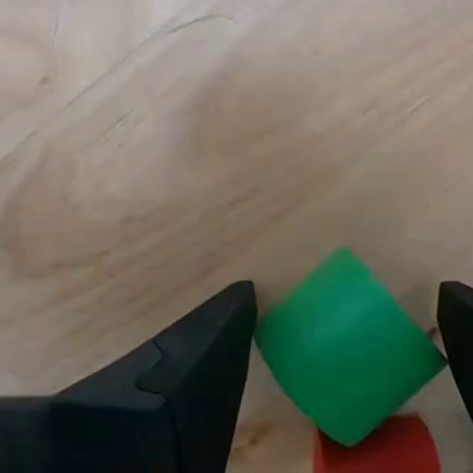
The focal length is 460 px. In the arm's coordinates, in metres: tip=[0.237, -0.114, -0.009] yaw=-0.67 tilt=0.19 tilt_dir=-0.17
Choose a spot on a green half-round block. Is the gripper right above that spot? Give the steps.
Green half-round block: pixel (353, 356)
Spot straight below the gripper: (340, 304)
Gap right in the image ≈ -0.001 m
Gap up in the image ≈ -0.006 m
Image right, in the arm's axes = (cos(yaw), sin(yaw)) = (cos(-0.67), sin(-0.67)) = (0.784, -0.621)
Image up, in the arm's axes = (-sin(yaw), cos(yaw)) = (0.621, 0.784)
Move = gap right × image right + gap up × image up = -0.001 × (0.784, -0.621) + (-0.006) × (0.621, 0.784) = (-0.005, -0.004) m
Target = tip + move = (0.237, -0.114) + (-0.005, -0.004) = (0.232, -0.118) m
Distance to move = √((-0.005)² + (-0.004)²) = 0.006 m
Lined up (within 0.02 m)? 0.006 < 0.02, so yes
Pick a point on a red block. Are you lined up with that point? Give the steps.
Red block: pixel (396, 449)
Spot straight below the gripper: (340, 304)
Gap right in the image ≈ 0.012 m
Gap up in the image ≈ -0.034 m
Image right, in the arm's axes = (cos(yaw), sin(yaw)) = (cos(-0.67), sin(-0.67)) = (0.784, -0.621)
Image up, in the arm's axes = (-sin(yaw), cos(yaw)) = (0.621, 0.784)
Move = gap right × image right + gap up × image up = 0.012 × (0.784, -0.621) + (-0.034) × (0.621, 0.784) = (-0.012, -0.034) m
Target = tip + move = (0.237, -0.114) + (-0.012, -0.034) = (0.225, -0.148) m
Distance to move = √((-0.012)² + (-0.034)²) = 0.036 m
Lined up (within 0.02 m)? 0.036 ≥ 0.02, so no
